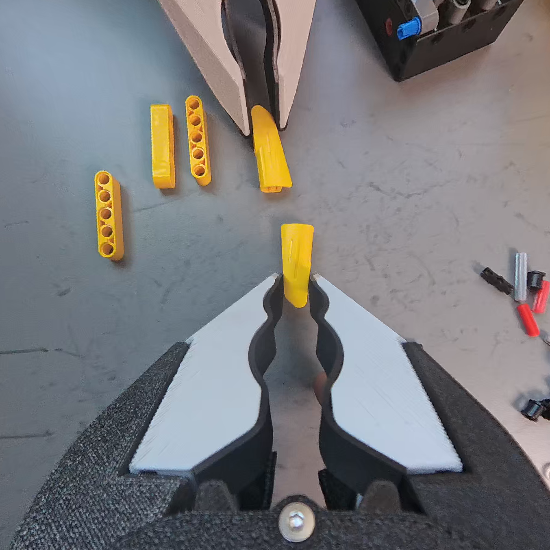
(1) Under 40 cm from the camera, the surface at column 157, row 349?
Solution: Yes.
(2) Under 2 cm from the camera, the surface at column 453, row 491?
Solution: No.
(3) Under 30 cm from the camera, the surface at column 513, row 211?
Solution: Yes.
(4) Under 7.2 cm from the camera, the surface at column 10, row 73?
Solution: No.
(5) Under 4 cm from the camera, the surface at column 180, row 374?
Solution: No.
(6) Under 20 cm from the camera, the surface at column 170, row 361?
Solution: Yes.
